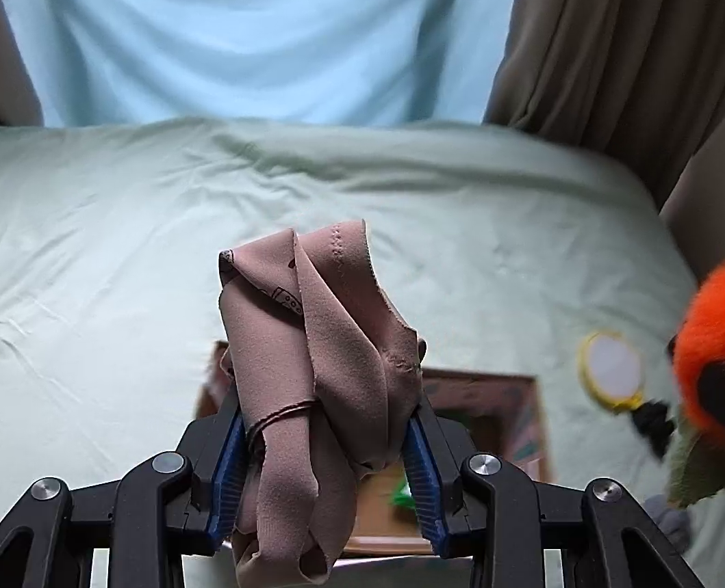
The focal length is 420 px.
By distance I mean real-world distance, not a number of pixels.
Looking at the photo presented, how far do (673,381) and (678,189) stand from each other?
0.574m

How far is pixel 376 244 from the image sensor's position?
59.0cm

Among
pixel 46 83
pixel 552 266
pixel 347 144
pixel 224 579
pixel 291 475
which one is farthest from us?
pixel 46 83

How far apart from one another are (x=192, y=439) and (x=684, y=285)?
822 mm

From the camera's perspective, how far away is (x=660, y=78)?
0.664 meters

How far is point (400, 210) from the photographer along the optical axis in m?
0.632

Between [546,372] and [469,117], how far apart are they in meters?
0.696

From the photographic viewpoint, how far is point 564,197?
27.00 inches

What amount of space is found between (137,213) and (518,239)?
1.943 feet

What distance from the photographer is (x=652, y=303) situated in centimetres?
57.5

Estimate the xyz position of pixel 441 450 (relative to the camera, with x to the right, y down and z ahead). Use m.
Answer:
(0.018, 0.034, 0.086)

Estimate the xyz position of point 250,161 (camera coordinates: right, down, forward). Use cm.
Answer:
(-18.2, -21.9, 65.5)

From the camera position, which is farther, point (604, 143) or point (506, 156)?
point (604, 143)

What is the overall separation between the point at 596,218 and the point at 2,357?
963 mm

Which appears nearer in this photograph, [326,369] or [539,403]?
[326,369]

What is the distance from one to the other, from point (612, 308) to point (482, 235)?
0.235 meters

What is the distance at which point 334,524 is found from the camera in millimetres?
92

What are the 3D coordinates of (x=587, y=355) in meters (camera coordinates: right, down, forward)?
(0.298, 0.082, 0.496)

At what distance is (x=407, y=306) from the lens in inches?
20.96

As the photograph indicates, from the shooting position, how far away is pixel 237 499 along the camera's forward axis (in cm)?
8.0

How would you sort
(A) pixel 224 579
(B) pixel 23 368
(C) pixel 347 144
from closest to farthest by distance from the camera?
(A) pixel 224 579 → (B) pixel 23 368 → (C) pixel 347 144

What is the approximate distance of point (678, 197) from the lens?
0.795 m

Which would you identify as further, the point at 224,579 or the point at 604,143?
the point at 604,143
